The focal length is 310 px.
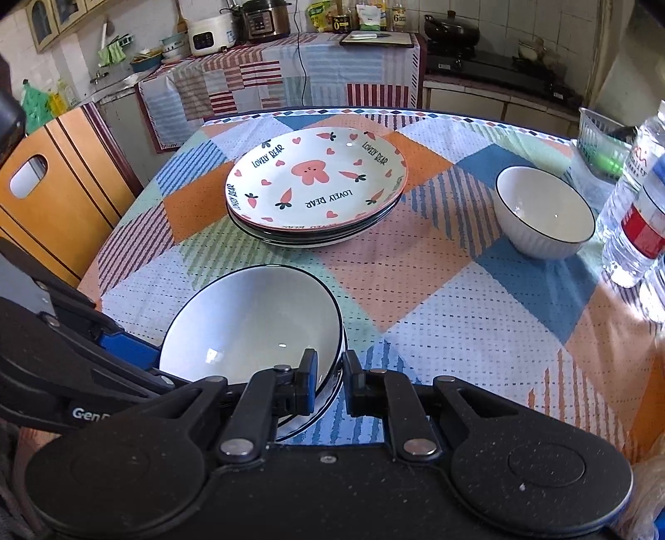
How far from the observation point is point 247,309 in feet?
0.640

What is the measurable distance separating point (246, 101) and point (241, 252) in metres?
1.204

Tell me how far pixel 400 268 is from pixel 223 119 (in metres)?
0.516

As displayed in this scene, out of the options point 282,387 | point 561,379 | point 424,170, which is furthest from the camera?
point 424,170

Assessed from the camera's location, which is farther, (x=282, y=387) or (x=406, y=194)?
(x=406, y=194)

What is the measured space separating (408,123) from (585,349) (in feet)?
1.420

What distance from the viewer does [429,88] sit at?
996 mm

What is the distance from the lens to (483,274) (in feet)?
0.904

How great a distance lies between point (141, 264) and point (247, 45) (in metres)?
1.378

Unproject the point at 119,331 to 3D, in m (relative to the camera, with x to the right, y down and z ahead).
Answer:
(-0.117, 0.024, 0.144)

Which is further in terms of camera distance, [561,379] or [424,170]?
[424,170]

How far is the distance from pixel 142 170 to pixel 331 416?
197.1 centimetres

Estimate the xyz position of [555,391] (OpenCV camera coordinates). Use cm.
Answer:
(19.1, 8.7, 19.9)

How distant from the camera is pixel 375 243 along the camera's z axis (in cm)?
31.1

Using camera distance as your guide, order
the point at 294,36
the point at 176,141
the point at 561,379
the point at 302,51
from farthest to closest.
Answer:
1. the point at 176,141
2. the point at 294,36
3. the point at 302,51
4. the point at 561,379

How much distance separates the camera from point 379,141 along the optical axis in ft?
1.126

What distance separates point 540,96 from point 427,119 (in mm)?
971

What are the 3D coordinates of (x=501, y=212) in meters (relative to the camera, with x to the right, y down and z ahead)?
(0.167, -0.073, 0.258)

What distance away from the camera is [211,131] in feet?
1.737

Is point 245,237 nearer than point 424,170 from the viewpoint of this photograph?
Yes

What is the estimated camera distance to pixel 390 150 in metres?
0.330

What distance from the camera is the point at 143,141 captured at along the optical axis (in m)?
1.398

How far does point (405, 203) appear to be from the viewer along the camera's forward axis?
0.343 meters
